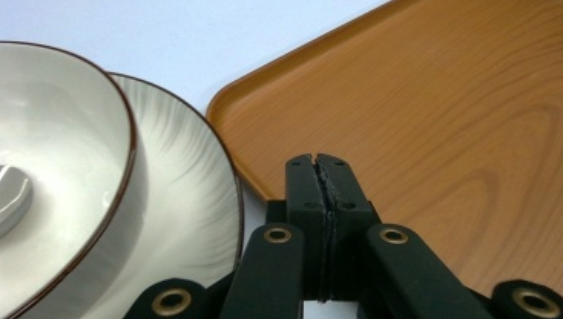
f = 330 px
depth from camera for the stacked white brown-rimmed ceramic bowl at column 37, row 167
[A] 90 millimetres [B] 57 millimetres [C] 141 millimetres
[C]
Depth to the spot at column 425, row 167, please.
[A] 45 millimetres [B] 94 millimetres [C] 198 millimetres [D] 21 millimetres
[C]
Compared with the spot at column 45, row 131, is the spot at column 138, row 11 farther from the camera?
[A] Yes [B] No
[A]
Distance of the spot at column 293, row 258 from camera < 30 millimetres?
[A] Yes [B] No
[B]
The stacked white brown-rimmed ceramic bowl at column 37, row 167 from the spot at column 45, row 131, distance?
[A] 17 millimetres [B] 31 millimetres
[A]
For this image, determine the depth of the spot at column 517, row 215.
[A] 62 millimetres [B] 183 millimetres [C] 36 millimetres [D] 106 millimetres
[B]
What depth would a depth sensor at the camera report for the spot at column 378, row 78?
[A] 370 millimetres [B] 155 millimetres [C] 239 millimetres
[C]
